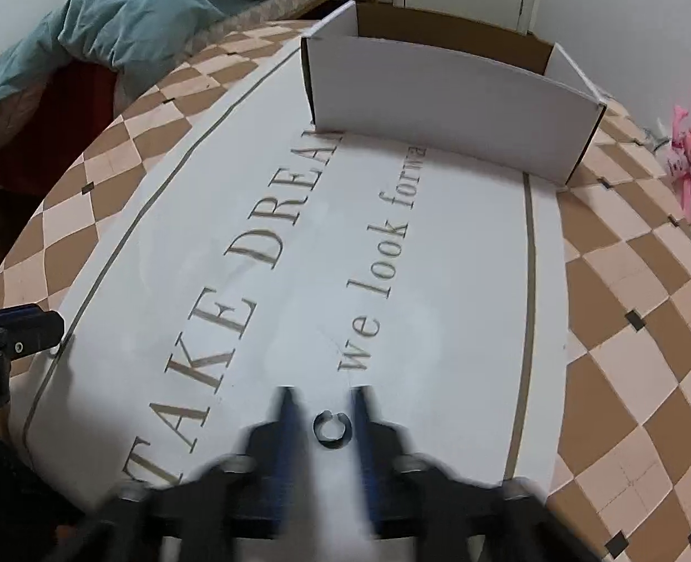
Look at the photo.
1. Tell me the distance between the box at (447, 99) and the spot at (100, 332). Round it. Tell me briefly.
23cm
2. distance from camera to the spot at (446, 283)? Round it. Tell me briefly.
Estimated at 16cm.
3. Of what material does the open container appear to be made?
Cardboard
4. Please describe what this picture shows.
A robot gripper is positioned above a small dark ring-shaped object on a white mat printed with lettering, with an open white box standing at the far end of the mat.
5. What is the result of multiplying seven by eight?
Seven multiplied by eight is fifty-six.
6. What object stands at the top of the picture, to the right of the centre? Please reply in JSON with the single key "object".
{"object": "open white box"}
